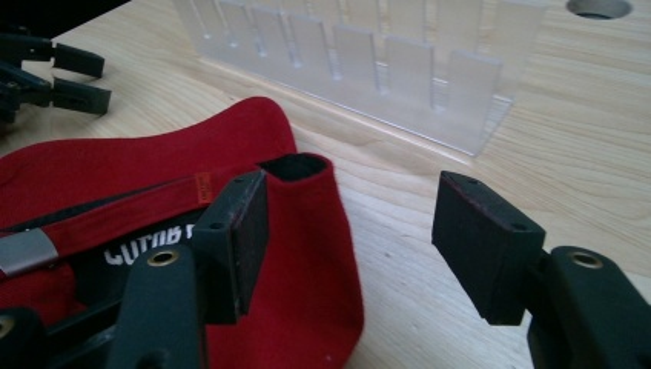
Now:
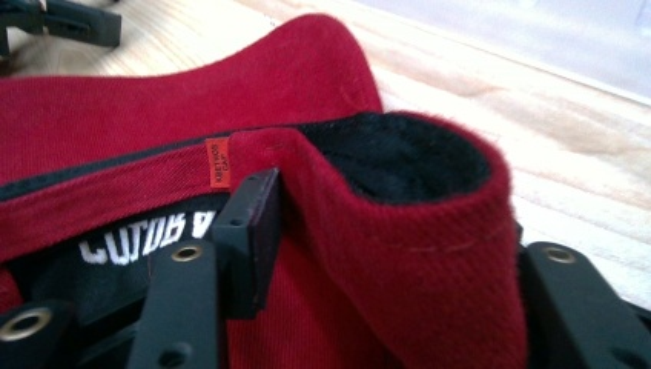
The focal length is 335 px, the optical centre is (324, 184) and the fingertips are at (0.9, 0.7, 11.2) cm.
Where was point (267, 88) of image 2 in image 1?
[232, 143]
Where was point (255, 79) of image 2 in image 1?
[222, 137]
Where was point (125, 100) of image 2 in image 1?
[126, 155]
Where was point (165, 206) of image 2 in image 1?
[167, 220]
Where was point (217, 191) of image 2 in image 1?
[202, 206]
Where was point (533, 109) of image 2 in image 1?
[395, 152]
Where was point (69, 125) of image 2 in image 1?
[90, 173]
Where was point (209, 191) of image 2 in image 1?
[197, 207]
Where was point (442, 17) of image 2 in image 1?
[343, 96]
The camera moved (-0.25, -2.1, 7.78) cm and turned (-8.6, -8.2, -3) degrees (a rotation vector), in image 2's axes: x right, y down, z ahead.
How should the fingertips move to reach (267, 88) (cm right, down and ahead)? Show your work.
In image 1: (232, 143)
Lens distortion: small, but there's too little parallax to triangulate reliably
Estimated depth ≈ 16.8 cm
Right of the camera = (x - centre x) × depth / focal length = (267 - 324) × 16.8 / 335 = -2.9 cm
Down from the camera = (y - centre y) × depth / focal length = (88 - 184) × 16.8 / 335 = -4.8 cm
Offset = (right, down, depth) - fingertips = (-2.9, -4.8, 16.8) - (0.9, 0.7, 11.2) = (-3.8, -5.5, 5.6) cm
Between the fingers? no
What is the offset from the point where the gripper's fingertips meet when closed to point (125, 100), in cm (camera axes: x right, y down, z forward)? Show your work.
In image 1: (126, 155)
Lens distortion: small
Without the rotation = (126, 155) rotated by (8.6, 8.2, 3) degrees = (185, 98)
Parallax in x = 185 - 125 = 60 px
Pixels from centre = 185 - 324 = -139 px
Depth = (focal length × move right - pixels from centre × move ahead) / parallax = (335 × (-0.25) - (-139) × 7.78) / 60 = (-83.75 - (-1081.42)) / 60 = 997.67 / 60 = 16.6 cm
Right of the camera = (x - centre x) × depth / focal length = (125 - 324) × 16.6 / 335 = -9.9 cm
Down from the camera = (y - centre y) × depth / focal length = (100 - 184) × 16.6 / 335 = -4.2 cm
Offset = (right, down, depth) - fingertips = (-9.9, -4.2, 16.6) - (0.9, 0.7, 11.2) = (-10.8, -4.9, 5.4) cm
Between the fingers? no
